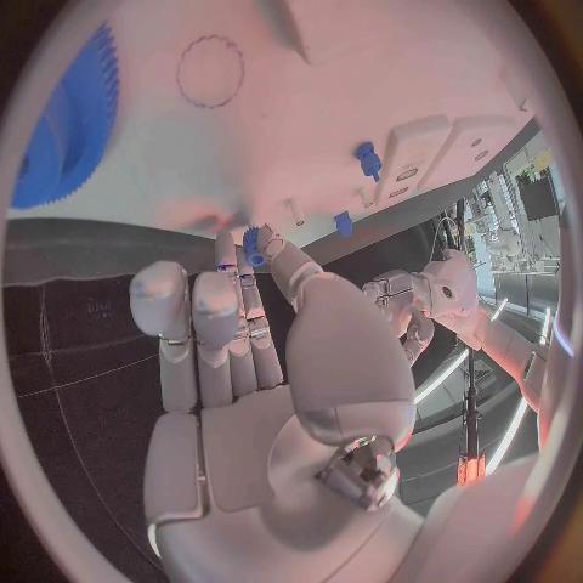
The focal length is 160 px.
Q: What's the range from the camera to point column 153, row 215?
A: 3.1 inches or so.
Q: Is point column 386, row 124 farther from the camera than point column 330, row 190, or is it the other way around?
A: I think point column 330, row 190.
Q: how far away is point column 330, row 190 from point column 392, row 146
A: Just about 2.5 inches.
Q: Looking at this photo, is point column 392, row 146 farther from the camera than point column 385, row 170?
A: No
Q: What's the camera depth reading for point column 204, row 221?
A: 4.4 inches or so.
